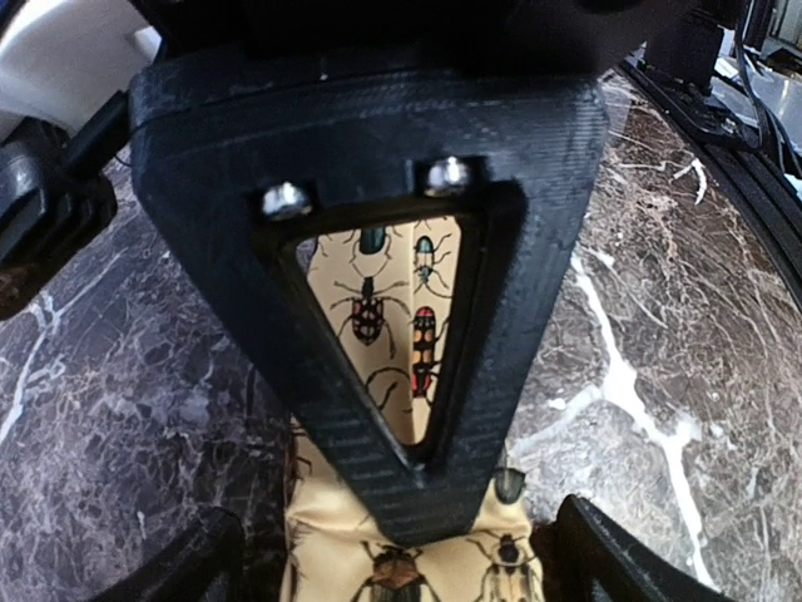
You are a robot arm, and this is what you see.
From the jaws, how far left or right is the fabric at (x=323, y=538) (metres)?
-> 0.016 metres left
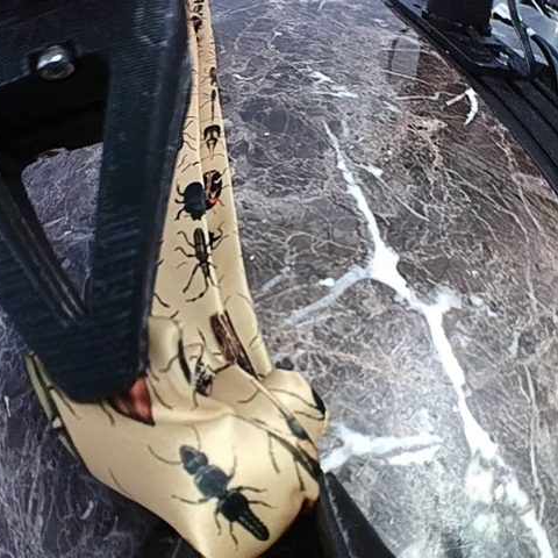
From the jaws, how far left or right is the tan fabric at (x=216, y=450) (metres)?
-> 0.009 metres left
